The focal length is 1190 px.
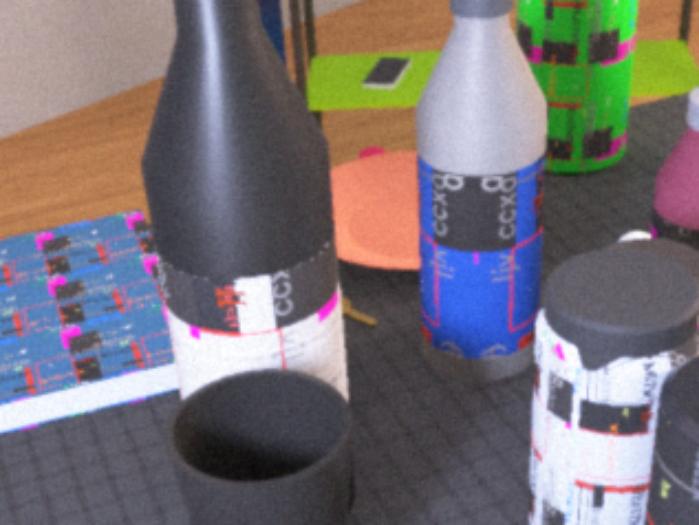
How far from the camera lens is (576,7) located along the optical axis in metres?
0.779

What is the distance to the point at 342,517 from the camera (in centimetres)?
45.7

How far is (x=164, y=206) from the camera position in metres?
0.466

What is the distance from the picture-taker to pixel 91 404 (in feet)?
2.125

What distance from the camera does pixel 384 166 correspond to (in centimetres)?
84.6

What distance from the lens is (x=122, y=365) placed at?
2.133 ft

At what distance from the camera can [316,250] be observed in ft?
1.583

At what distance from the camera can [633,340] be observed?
18.06 inches

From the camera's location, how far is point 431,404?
63.6 cm
